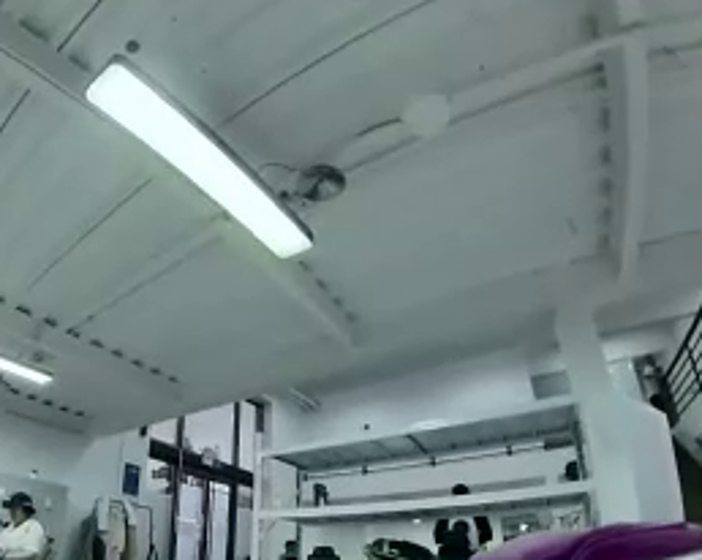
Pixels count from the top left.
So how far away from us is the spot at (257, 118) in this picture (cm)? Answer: around 192.6 cm
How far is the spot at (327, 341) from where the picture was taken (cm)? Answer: around 348.3 cm
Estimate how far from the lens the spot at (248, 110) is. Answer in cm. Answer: around 188.7 cm
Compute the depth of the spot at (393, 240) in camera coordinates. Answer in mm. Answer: around 2689 mm
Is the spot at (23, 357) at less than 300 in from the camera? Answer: yes
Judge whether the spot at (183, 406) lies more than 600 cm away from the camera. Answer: no
